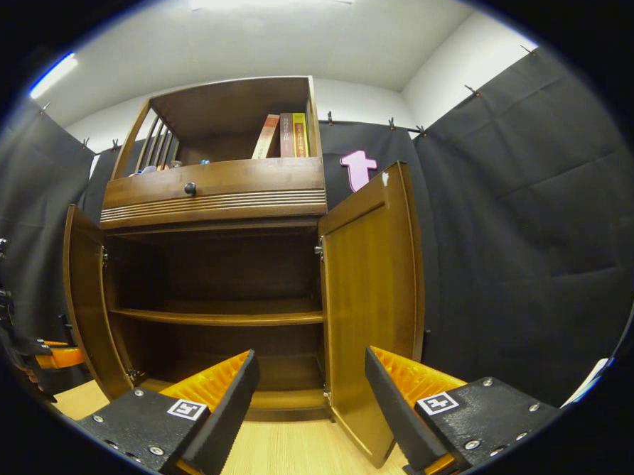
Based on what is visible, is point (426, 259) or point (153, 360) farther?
point (426, 259)

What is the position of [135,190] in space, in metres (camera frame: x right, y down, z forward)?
(-0.436, -0.136, 0.409)

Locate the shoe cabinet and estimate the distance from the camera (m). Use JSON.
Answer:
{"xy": [215, 197], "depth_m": 0.452}

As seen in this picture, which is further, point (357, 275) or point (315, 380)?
point (315, 380)

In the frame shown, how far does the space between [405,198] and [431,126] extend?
1400mm

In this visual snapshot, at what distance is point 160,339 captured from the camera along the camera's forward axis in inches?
24.66

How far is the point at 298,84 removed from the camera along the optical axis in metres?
0.646

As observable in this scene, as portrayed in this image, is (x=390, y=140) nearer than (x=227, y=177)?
No

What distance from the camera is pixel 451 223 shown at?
103.3cm

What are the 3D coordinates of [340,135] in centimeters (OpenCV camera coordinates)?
(14.1, -67.2, 119.1)

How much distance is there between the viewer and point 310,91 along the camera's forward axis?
597 millimetres

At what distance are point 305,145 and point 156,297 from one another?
32.37 inches

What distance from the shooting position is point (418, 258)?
188mm

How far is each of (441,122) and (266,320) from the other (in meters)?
1.445

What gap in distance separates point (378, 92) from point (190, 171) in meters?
2.722

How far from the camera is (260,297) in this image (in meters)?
0.830

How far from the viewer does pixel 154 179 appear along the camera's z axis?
0.424m

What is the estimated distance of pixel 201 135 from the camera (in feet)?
2.876
